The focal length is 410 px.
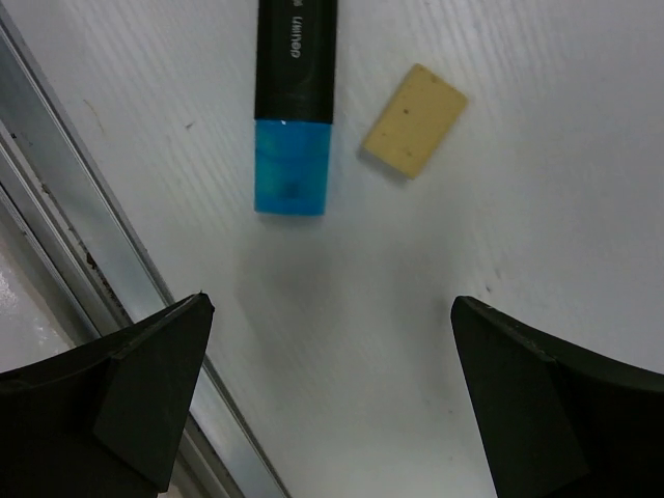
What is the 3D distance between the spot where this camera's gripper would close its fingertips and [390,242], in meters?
0.03

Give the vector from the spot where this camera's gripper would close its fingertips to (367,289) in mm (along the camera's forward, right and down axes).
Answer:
(16, 16, -4)

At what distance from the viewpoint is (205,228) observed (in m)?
0.16

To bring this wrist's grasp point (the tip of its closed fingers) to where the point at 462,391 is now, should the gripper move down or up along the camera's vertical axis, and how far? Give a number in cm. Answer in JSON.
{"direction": "down", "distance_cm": 4.1}

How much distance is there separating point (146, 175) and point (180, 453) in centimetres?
14.1

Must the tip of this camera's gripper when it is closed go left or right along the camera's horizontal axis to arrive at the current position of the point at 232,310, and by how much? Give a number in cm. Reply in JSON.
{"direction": "left", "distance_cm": 4.0}

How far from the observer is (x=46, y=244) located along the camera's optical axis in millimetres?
175

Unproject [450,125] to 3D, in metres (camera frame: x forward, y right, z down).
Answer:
(0.134, 0.040, -0.040)

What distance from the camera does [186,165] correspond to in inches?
6.13

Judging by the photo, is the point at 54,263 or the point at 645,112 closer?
the point at 645,112

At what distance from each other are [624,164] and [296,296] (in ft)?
0.43

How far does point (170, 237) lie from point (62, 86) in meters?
0.07

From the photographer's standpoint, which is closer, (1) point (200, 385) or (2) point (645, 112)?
(2) point (645, 112)

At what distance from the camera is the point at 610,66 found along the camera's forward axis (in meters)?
0.14

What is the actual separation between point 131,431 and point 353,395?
10.5cm

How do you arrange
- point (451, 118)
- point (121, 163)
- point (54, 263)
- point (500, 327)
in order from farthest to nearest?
1. point (54, 263)
2. point (121, 163)
3. point (451, 118)
4. point (500, 327)

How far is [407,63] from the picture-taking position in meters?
0.14

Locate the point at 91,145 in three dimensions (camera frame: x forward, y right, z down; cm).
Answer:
(15.7, -9.2, -3.9)

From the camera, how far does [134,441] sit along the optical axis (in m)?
0.10

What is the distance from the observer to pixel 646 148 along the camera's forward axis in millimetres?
143

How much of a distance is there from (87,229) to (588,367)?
0.590 feet

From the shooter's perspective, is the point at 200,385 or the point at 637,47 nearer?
the point at 637,47

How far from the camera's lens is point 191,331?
0.433ft

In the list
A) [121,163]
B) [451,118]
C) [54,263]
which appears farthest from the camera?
[54,263]

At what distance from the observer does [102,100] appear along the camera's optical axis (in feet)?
0.50

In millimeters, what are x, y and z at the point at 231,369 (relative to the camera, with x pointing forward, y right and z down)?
(180, -43, 54)

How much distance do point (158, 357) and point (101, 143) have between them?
0.10 metres
